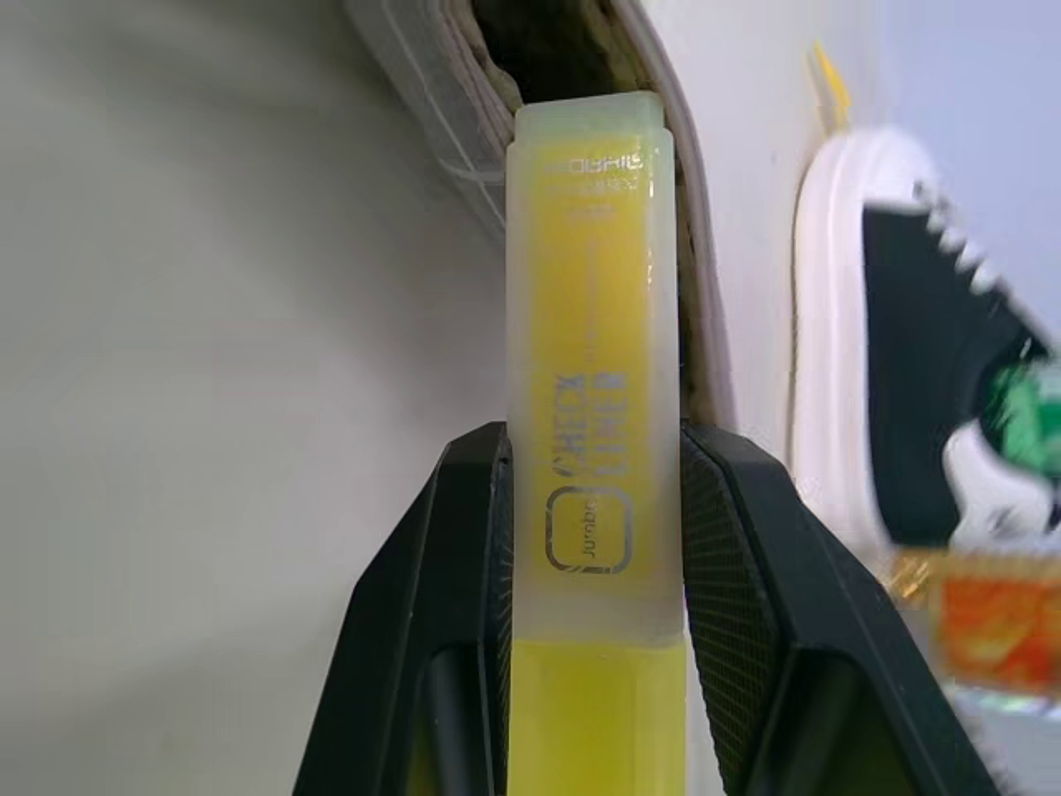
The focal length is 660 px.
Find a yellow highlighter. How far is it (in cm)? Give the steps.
Location: (599, 650)
Edges: (513, 444), (677, 444)
Span in pixels = 677 - 513 = 164 px
Physical span ~ 2.2 cm
Depth = focal length * physical span / span in pixels = 660 * 2.2 / 164 = 8.9 cm
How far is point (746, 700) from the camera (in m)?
0.063
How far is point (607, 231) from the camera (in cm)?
9.2
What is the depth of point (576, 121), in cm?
9.4
